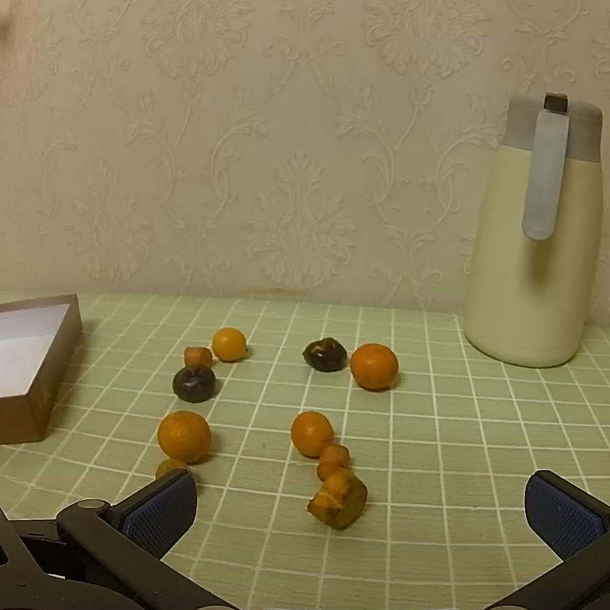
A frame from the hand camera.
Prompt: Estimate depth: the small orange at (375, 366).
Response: Relative to the camera, the small orange at (375, 366) sits at a depth of 436 millimeters.

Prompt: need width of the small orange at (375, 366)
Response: A grasp on the small orange at (375, 366) requires a jaw opening of about 42 millimeters.

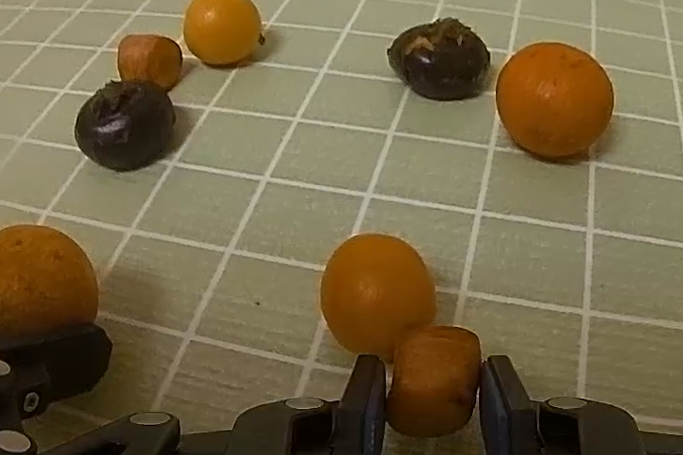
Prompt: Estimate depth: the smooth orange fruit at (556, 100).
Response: Relative to the camera, the smooth orange fruit at (556, 100) sits at a depth of 238 millimeters.

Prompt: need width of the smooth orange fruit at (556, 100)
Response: A grasp on the smooth orange fruit at (556, 100) requires a jaw opening of about 42 millimeters.

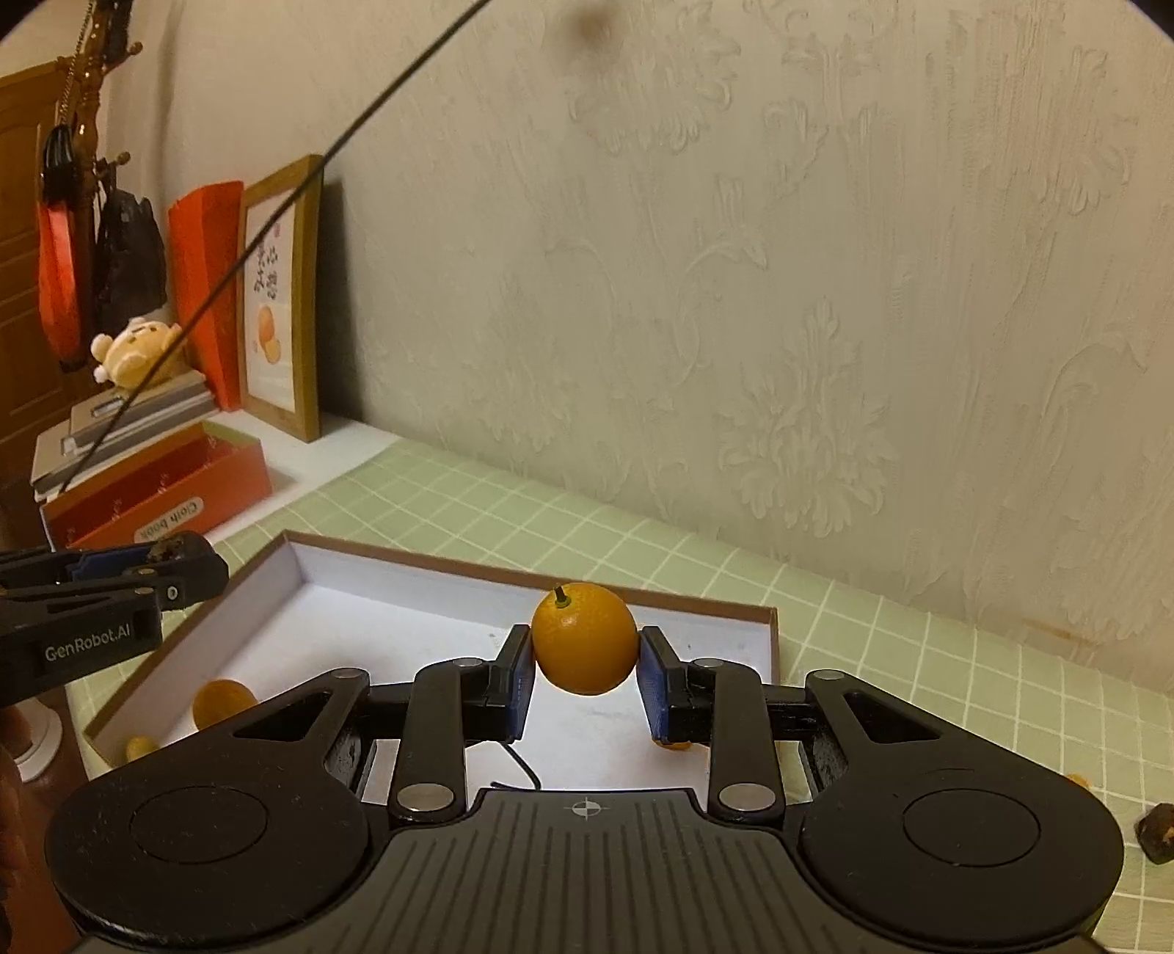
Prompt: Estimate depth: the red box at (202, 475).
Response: Relative to the camera, the red box at (202, 475) sits at a depth of 414 millimeters.

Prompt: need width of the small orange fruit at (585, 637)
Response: A grasp on the small orange fruit at (585, 637) requires a jaw opening of about 26 millimeters.

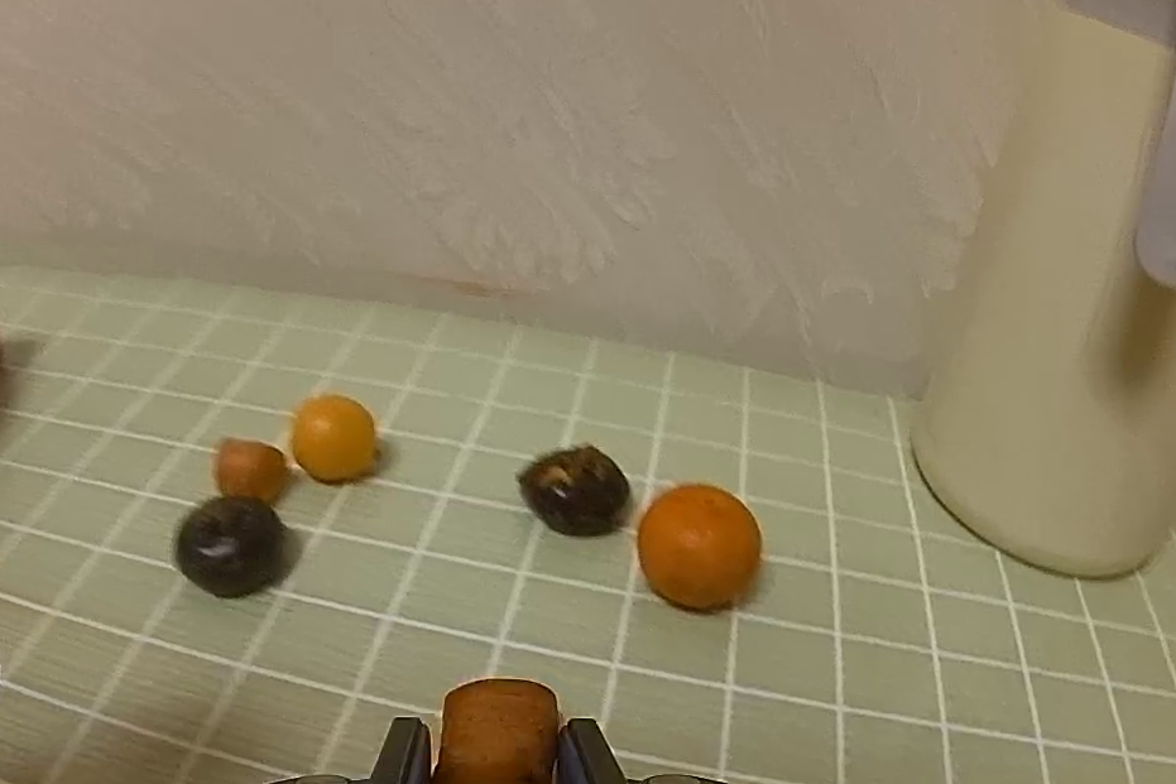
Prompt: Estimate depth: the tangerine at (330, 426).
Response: Relative to the camera, the tangerine at (330, 426) sits at a depth of 352 millimeters.

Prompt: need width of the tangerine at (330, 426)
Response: A grasp on the tangerine at (330, 426) requires a jaw opening of about 33 millimeters.

